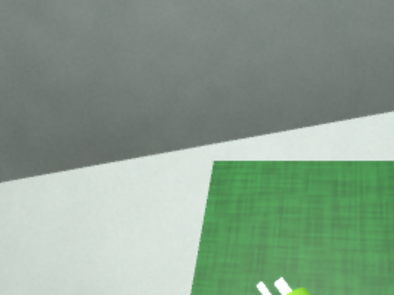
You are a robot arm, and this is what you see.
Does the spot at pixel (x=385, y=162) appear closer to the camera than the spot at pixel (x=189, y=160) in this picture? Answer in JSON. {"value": true}
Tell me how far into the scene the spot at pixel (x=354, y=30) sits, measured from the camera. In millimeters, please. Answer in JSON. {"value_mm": 669}
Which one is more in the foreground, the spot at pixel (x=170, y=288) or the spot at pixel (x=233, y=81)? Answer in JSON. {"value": "spot at pixel (x=170, y=288)"}
